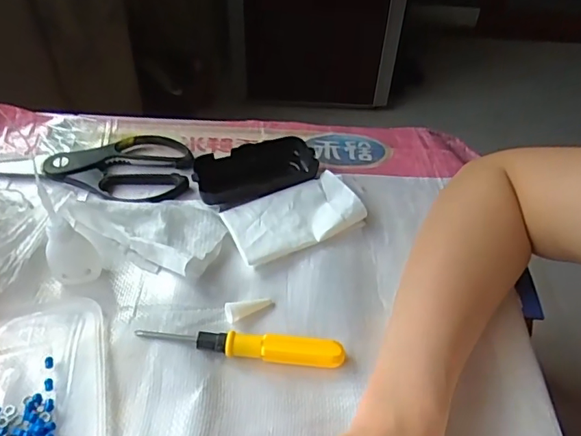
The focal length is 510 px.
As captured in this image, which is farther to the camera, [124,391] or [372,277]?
[372,277]

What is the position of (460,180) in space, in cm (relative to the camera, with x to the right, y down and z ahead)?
(13.7, -3.0, 41.2)

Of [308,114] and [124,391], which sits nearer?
[124,391]

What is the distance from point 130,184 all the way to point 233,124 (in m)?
0.136

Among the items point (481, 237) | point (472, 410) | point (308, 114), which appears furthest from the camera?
point (308, 114)

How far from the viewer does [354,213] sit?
445 mm

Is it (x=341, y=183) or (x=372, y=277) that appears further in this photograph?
(x=341, y=183)

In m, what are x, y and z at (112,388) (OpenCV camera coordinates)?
(-0.120, 0.115, 0.347)

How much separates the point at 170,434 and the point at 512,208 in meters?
0.286

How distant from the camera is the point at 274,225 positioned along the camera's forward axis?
1.429 ft

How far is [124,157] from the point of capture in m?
0.495

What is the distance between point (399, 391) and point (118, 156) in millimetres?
339

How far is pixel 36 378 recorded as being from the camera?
1.127 ft

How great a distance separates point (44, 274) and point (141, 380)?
121 mm

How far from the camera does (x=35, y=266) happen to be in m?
0.393

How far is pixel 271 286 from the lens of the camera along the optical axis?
407 mm

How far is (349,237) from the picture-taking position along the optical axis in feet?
1.462

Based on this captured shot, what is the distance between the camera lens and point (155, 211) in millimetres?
424

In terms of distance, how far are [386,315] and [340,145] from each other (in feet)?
0.683

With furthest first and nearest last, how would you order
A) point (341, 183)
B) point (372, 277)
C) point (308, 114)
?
point (308, 114), point (341, 183), point (372, 277)

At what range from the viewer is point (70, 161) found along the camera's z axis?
48.9 cm

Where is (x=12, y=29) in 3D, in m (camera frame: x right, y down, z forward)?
(-0.767, -0.522, 1.426)

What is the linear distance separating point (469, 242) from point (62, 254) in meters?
0.295
